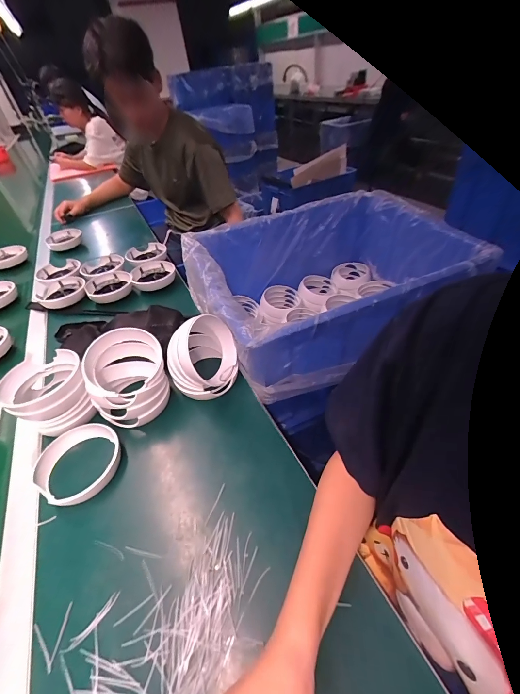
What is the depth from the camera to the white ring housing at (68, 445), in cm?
44.5
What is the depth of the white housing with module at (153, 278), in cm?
80.1
